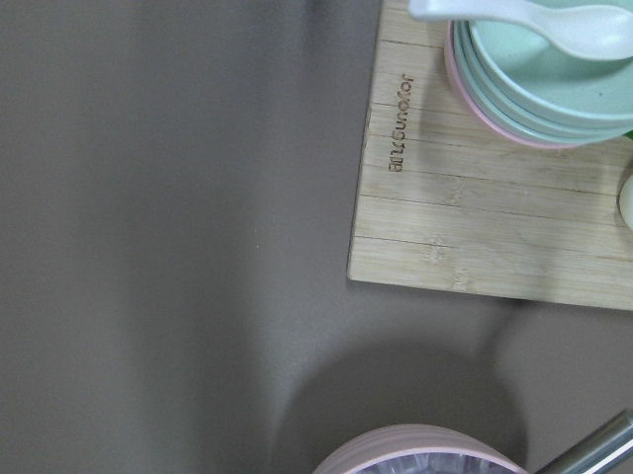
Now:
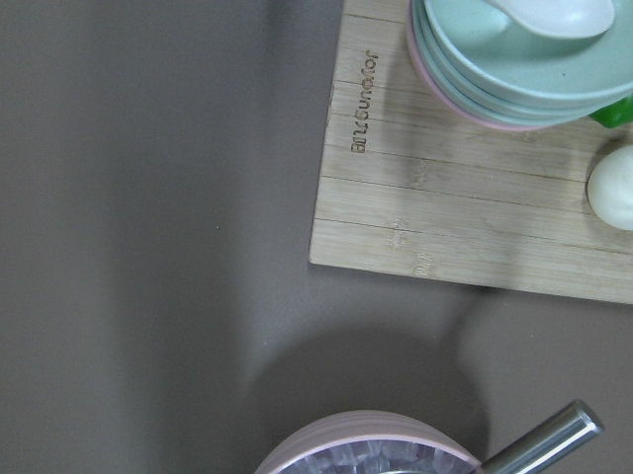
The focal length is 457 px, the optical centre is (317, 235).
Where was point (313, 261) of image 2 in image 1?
[352, 277]
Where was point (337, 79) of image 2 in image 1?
[374, 102]
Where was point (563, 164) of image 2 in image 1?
[594, 178]
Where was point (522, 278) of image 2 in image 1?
[557, 291]
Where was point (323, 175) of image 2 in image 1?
[362, 194]
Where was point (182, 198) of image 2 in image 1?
[224, 219]
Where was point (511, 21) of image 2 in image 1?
[549, 44]
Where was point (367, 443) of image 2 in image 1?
[414, 457]
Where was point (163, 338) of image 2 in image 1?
[205, 356]
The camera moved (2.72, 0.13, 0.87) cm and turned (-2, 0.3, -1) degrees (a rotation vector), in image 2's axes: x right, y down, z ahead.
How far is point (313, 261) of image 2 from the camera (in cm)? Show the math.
Match in image 1: (352, 277)
Lens distortion: small
Without the rotation = (352, 277) rotated by (2, -0.3, 1) degrees = (349, 262)
Shift in x = 349 - 313 = 36 px
Pixels from centre = 349 - 317 = 32 px
Depth = (focal length · move right - pixels from centre · move ahead) / shift = (457 · 2.72 - 32 · 0.87) / 36 = (1243.04 - 27.84) / 36 = 1215.2 / 36 = 33.8 cm
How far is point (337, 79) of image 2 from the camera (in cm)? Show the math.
Match in image 1: (374, 102)
Lens distortion: small
Without the rotation = (374, 102) rotated by (2, -0.3, 1) degrees = (375, 86)
Shift in x = 375 - 337 = 38 px
Pixels from centre = 375 - 317 = 58 px
Depth = (focal length · move right - pixels from centre · move ahead) / shift = (457 · 2.72 - 58 · 0.87) / 38 = (1243.04 - 50.46) / 38 = 1192.58 / 38 = 31.4 cm
